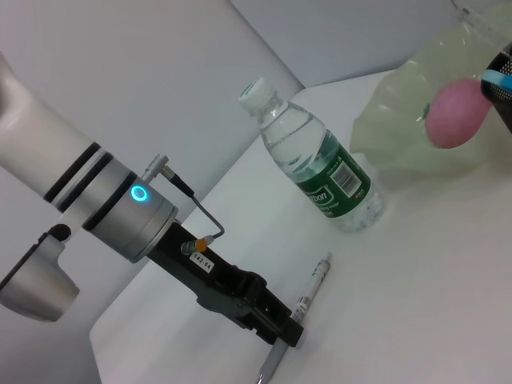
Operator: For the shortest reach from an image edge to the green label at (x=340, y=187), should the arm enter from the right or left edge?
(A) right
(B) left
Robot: A
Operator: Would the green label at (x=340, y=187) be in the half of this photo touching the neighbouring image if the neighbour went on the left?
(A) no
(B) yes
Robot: A
